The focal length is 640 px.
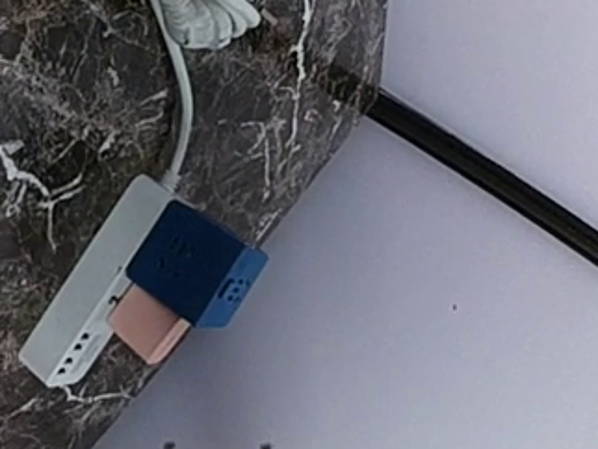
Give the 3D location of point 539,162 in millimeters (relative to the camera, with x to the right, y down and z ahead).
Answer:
(300, -73, 754)

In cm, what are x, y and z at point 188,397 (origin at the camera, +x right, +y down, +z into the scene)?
(-13.2, 21.5, 75.7)

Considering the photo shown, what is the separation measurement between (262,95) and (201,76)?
0.106 meters

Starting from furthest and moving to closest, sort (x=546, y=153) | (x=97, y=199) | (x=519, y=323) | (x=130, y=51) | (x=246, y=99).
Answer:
(x=519, y=323)
(x=546, y=153)
(x=246, y=99)
(x=97, y=199)
(x=130, y=51)

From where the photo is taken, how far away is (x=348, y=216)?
2.732ft

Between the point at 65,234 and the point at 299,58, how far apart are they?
25.2cm

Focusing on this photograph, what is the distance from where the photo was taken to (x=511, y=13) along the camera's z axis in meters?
0.572

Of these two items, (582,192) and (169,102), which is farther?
(582,192)

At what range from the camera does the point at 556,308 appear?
2.556 ft

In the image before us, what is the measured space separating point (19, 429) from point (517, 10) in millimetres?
583

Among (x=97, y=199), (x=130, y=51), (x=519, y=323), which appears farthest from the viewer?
(x=519, y=323)

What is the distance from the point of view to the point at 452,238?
817mm

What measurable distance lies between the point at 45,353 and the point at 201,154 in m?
0.184

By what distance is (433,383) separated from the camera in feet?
2.473

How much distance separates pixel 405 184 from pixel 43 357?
562 millimetres

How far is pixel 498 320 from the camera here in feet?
2.552

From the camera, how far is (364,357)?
0.769 meters

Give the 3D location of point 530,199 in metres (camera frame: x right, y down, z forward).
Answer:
(0.306, -0.030, 0.807)

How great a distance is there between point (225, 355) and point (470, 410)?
1.016 ft

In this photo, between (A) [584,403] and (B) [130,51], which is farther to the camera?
(A) [584,403]

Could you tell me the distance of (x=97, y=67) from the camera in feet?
1.002

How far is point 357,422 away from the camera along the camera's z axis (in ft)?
2.435

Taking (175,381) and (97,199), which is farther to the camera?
(175,381)
